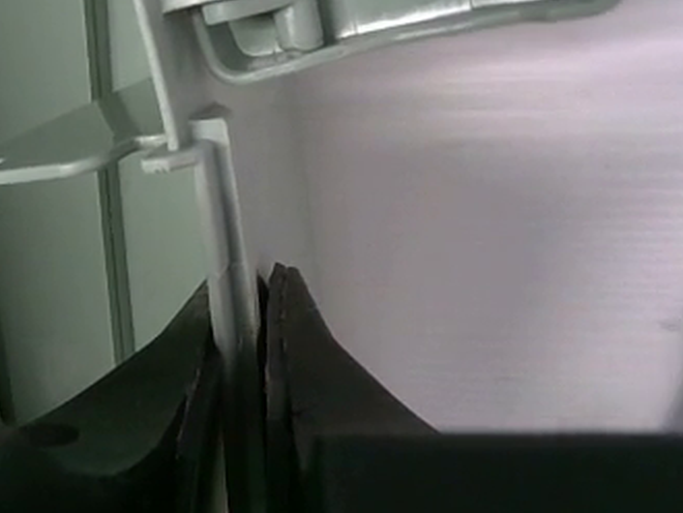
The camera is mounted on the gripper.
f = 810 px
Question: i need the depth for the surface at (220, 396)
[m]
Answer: 0.102 m

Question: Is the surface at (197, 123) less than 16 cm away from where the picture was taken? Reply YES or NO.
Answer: YES

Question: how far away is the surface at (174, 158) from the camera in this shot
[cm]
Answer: 10.5 cm

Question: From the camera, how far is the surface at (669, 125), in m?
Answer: 0.187 m

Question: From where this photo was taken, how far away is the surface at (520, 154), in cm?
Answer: 19.7 cm

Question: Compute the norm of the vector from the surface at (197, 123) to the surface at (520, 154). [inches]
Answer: 4.3 in

